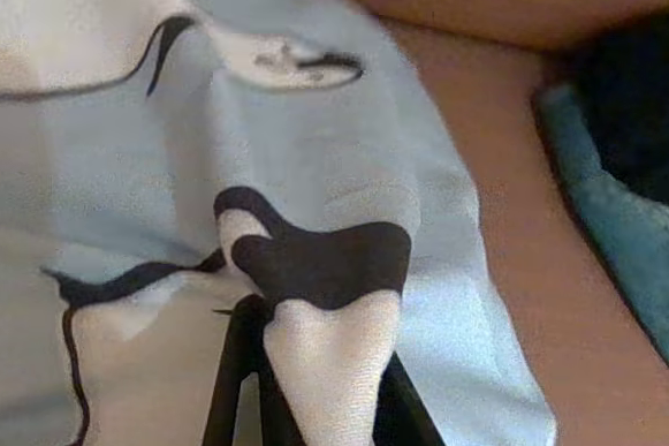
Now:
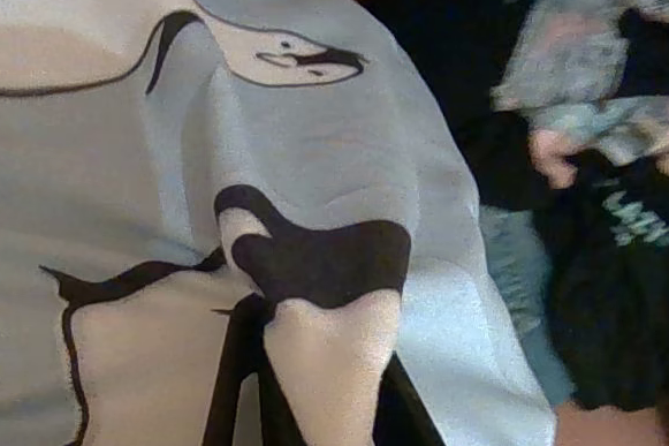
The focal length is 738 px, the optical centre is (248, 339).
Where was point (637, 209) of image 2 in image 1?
out of view
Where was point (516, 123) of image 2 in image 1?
out of view
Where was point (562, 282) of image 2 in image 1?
out of view
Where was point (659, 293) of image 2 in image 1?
out of view
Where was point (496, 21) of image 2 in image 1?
out of view
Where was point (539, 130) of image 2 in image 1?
out of view
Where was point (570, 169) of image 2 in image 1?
out of view
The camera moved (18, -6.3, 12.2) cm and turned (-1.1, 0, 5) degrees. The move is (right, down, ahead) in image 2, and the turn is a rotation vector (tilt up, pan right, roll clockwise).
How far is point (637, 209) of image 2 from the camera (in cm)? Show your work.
Same point in image 1: out of view, so can't triangulate
Estimated depth ≈ 44.5 cm
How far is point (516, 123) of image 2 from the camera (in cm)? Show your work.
Same point in image 1: out of view, so can't triangulate
Estimated depth ≈ 43.4 cm
